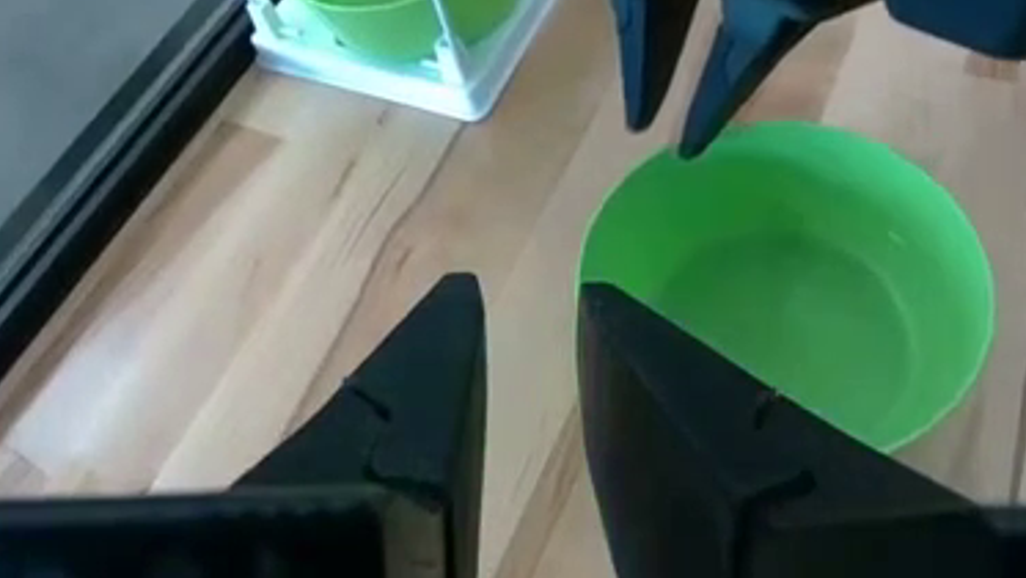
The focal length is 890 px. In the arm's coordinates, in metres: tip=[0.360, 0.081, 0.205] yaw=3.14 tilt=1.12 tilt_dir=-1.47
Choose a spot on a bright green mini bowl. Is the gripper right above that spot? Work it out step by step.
Bright green mini bowl: pixel (788, 240)
Spot straight below the gripper: below the picture
Error right in the picture ≈ 0.073 m
Error up in the picture ≈ 0.138 m
Picture right, in the arm's axes = (cos(yaw), sin(yaw)) = (cos(3.14), sin(3.14)) = (-1.000, 0.002)
Picture up, in the arm's axes = (-sin(yaw), cos(yaw)) = (-0.002, -1.000)
Move = error right · picture right + error up · picture up = 0.073 · (-1.000, 0.002) + 0.138 · (-0.002, -1.000) = (-0.073, -0.138) m
Goal = tip + move = (0.360, 0.081) + (-0.073, -0.138) = (0.287, -0.057) m
Length of the move = √((-0.073)² + (-0.138)²) = 0.156 m
Lined up (within 0.02 m)? 0.156 ≥ 0.02, so no
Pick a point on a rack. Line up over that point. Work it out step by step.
Rack: pixel (452, 83)
Spot straight below the gripper: below the picture
Error right in the picture ≈ -0.047 m
Error up in the picture ≈ 0.234 m
Picture right, in the arm's axes = (cos(yaw), sin(yaw)) = (cos(3.14), sin(3.14)) = (-1.000, 0.002)
Picture up, in the arm's axes = (-sin(yaw), cos(yaw)) = (-0.002, -1.000)
Move = error right · picture right + error up · picture up = -0.047 · (-1.000, 0.002) + 0.234 · (-0.002, -1.000) = (0.047, -0.234) m
Goal = tip + move = (0.360, 0.081) + (0.047, -0.234) = (0.407, -0.153) m
Length of the move = √(0.047² + (-0.234)²) = 0.239 m
Lined up before the move (within 0.02 m)? 0.239 ≥ 0.02, so no
